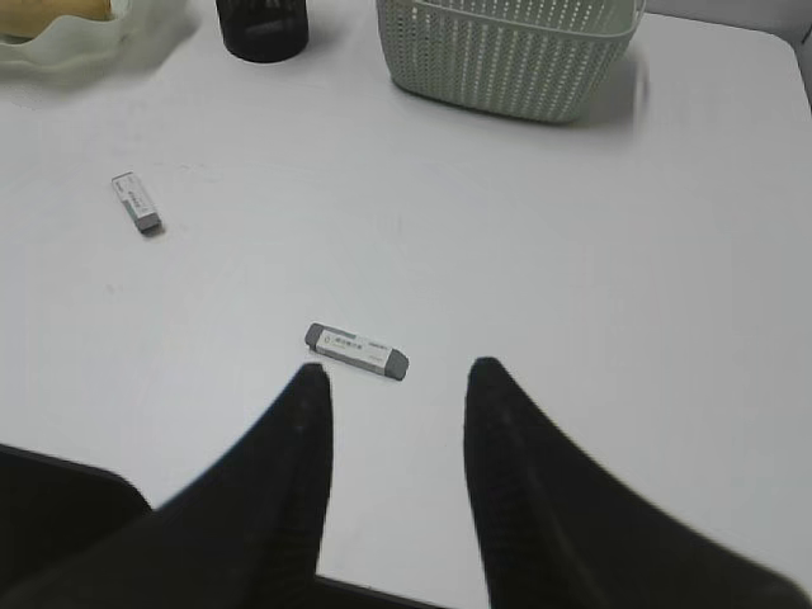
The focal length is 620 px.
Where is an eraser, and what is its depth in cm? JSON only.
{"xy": [353, 349], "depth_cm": 36.4}
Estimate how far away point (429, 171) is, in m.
0.463
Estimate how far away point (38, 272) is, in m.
0.393
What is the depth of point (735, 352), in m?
0.384
